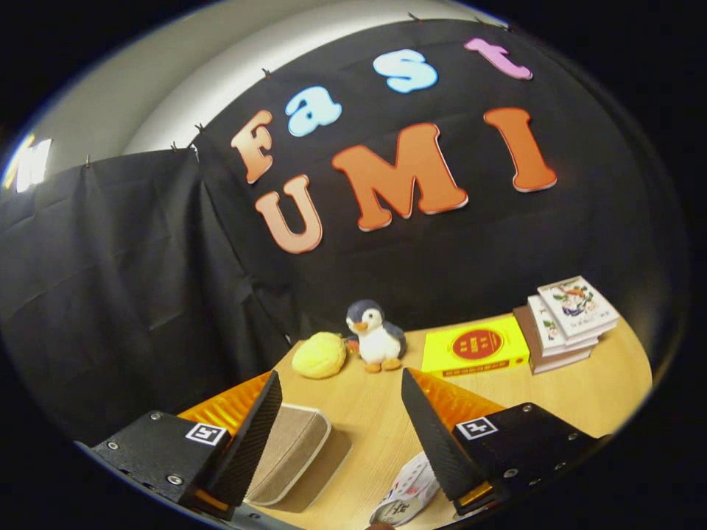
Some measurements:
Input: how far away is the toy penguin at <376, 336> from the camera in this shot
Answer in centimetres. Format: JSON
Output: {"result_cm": 60.5}
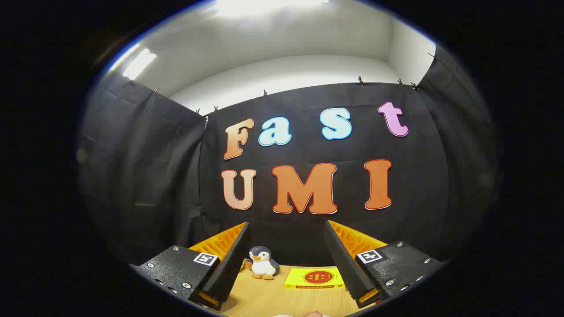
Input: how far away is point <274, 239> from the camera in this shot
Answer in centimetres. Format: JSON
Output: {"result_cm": 75.0}
